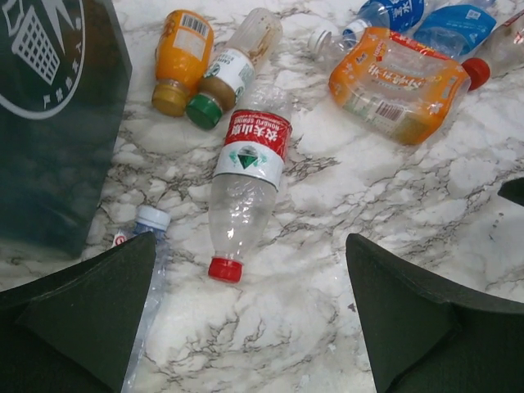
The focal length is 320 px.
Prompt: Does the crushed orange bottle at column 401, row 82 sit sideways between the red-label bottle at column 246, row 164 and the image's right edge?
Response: yes

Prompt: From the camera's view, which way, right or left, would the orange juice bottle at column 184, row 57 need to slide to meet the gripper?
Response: right

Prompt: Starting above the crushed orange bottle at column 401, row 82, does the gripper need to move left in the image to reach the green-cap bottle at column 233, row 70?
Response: yes

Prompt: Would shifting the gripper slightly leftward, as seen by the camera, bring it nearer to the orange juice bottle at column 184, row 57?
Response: yes

